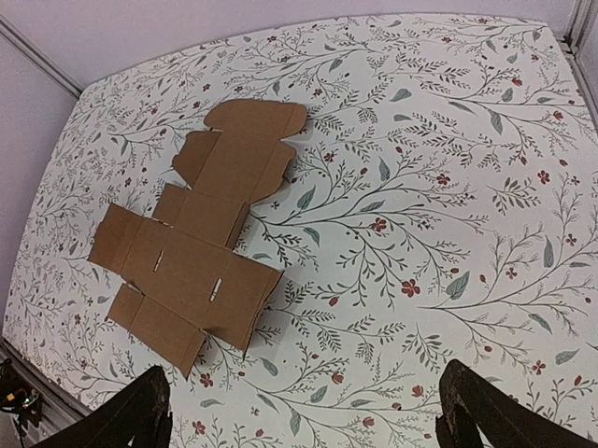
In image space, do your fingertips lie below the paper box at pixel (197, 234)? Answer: yes
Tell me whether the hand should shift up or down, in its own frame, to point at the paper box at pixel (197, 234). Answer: down
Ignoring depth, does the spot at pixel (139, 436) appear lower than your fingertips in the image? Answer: yes
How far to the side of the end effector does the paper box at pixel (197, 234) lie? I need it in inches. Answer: 5.2 inches left
